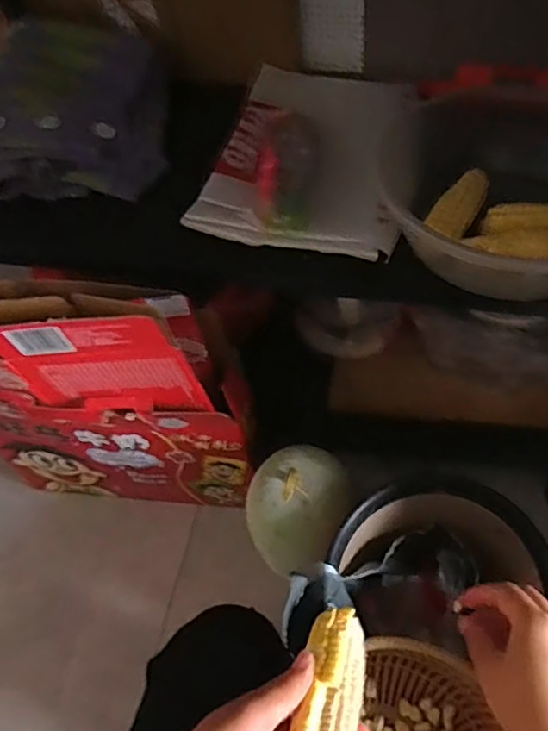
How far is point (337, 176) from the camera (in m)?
0.727
